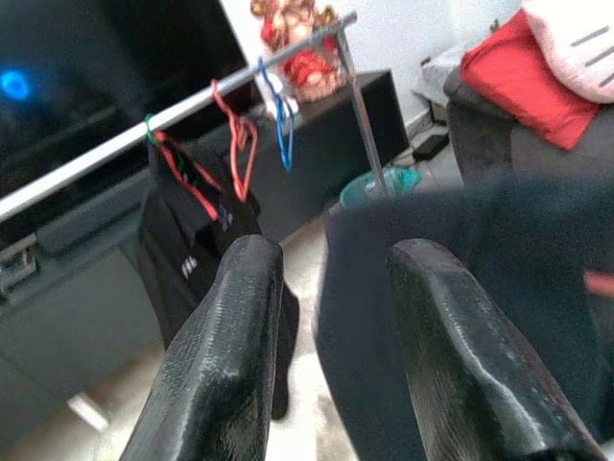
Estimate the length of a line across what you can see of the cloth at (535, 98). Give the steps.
Real span ≈ 33.3 cm
Edges: (487, 38), (574, 146)
Span in the image = sqrt((574 - 487)^2 + (146 - 38)^2) = 139 px
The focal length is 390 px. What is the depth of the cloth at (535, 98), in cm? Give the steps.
Distance = focal length * real span / span in the image = 390 * 33.3 / 139 = 93.4 cm
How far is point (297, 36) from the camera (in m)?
1.300
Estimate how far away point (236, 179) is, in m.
0.675
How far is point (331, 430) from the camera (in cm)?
93.7
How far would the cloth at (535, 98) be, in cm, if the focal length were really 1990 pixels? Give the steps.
Distance = focal length * real span / span in the image = 1990 * 33.3 / 139 = 476.7 cm
